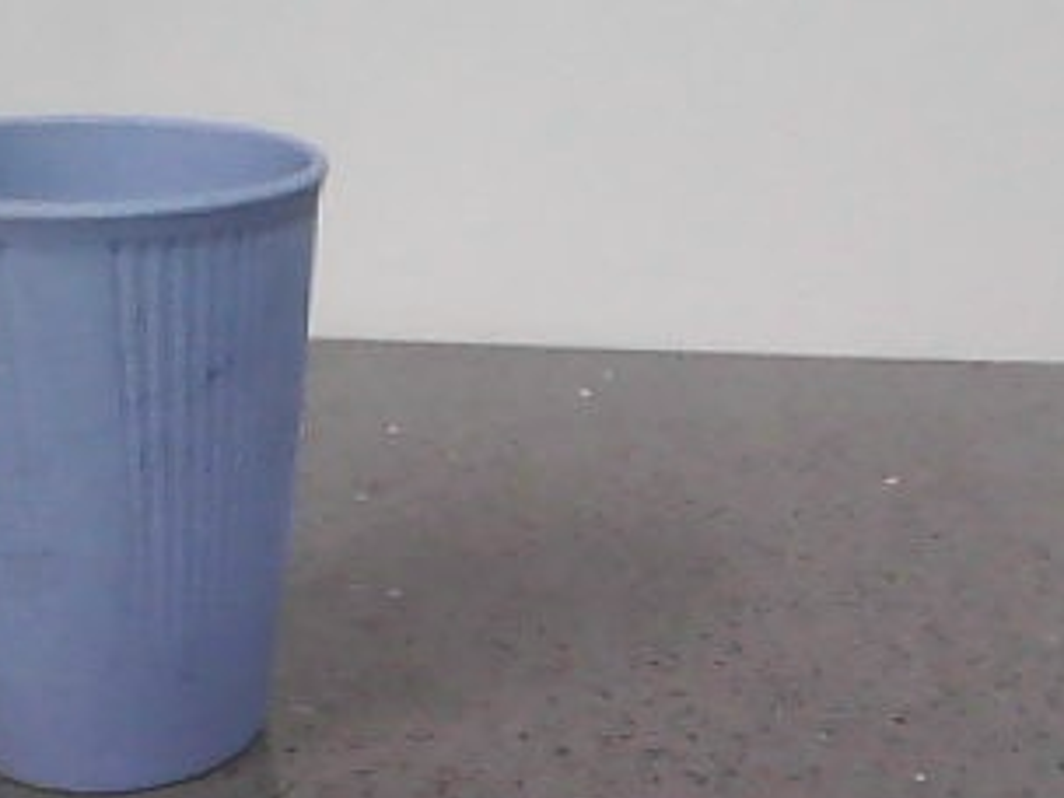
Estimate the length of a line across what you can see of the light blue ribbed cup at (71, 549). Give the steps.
True span ≈ 12.4 cm
Edge pixels: (71, 117), (71, 789)
Span in the image = 789 - 117 = 672 px
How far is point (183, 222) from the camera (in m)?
0.256
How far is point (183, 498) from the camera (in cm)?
27.9
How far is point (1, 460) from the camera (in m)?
0.271
